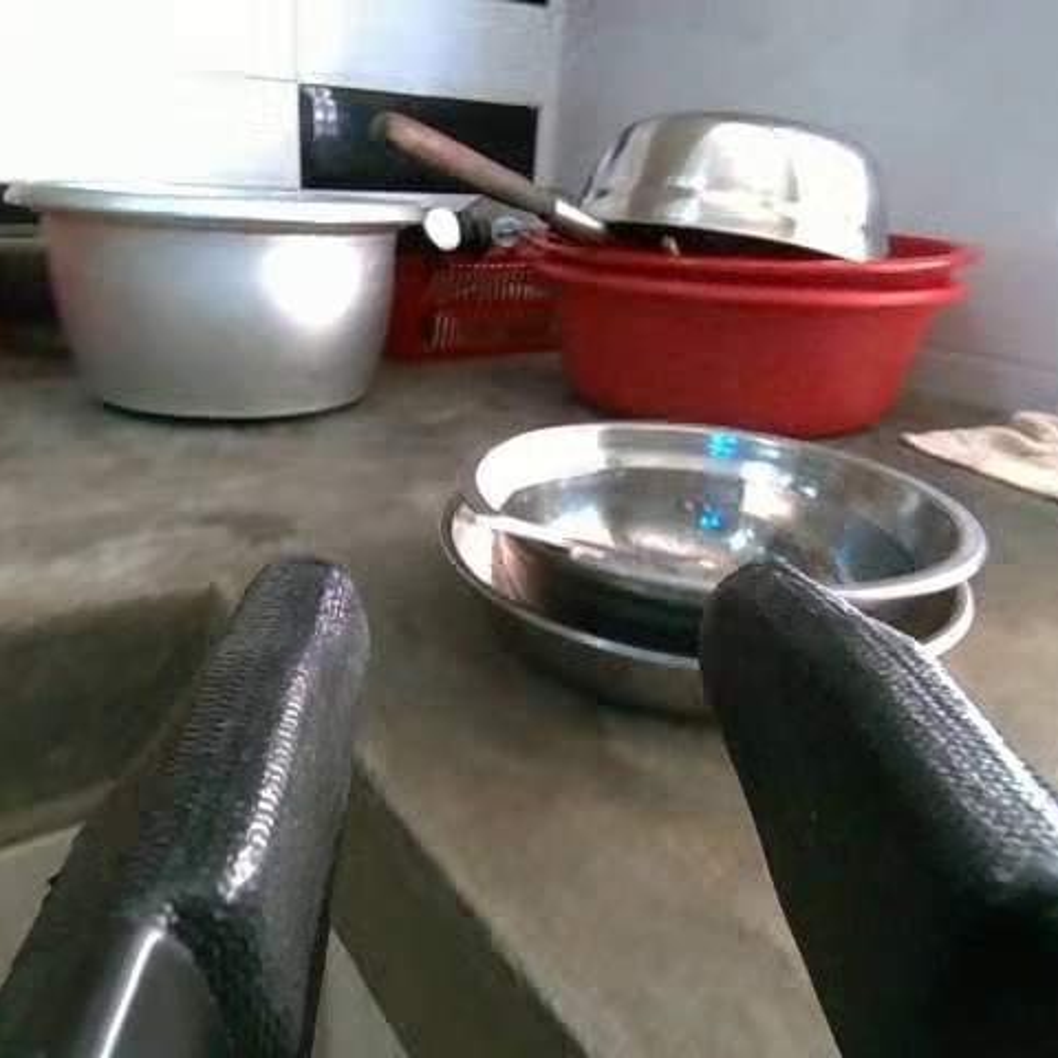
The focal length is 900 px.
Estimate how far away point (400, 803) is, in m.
0.22
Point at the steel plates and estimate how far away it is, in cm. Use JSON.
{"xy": [721, 543], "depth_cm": 32.5}
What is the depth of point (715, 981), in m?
0.17
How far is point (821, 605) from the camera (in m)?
0.08
